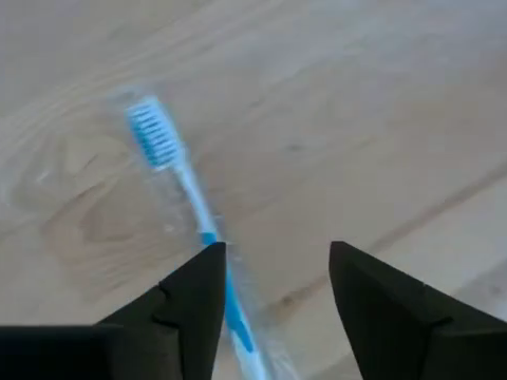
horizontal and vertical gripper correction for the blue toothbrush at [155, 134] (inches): left by 2.0, up by 1.1
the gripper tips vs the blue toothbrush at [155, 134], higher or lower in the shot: lower
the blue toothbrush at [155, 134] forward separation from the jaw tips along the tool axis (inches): 2.3
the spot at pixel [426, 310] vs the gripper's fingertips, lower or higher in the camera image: lower
